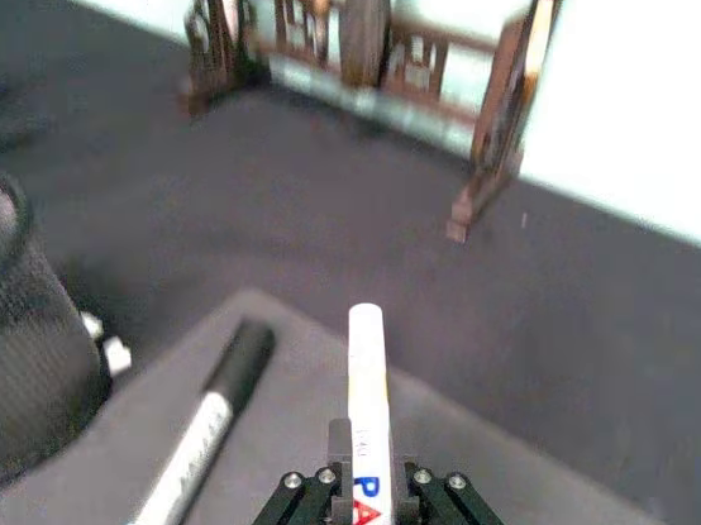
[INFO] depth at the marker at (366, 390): 163mm
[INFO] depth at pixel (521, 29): 273mm
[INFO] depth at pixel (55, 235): 306mm
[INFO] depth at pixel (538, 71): 275mm
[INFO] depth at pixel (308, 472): 207mm
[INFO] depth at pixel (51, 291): 187mm
